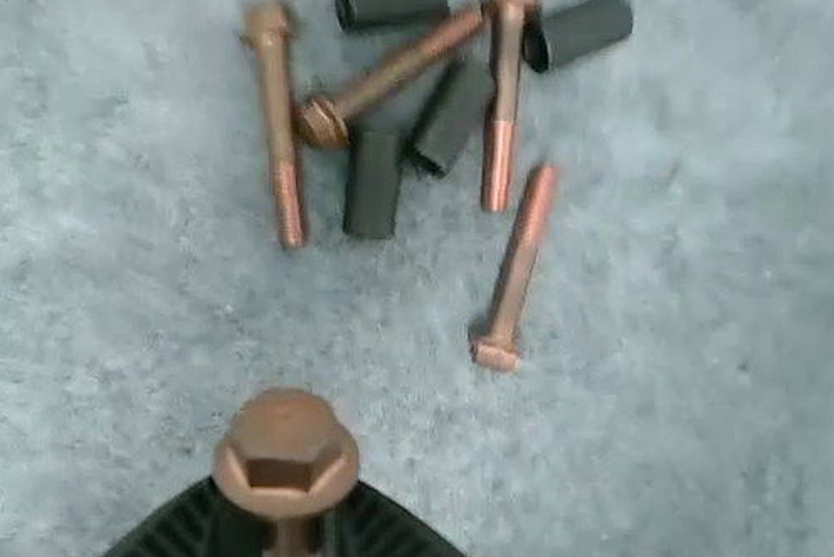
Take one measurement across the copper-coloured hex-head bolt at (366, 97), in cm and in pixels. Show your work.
Actual size ≈ 6.9 cm
Opposite edges: (301, 136), (469, 38)
Apparent size = sqrt((469 - 301)^2 + (136 - 38)^2) = 194 px
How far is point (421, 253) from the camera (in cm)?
27.4
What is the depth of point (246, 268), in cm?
26.1
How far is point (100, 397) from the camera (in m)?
0.255
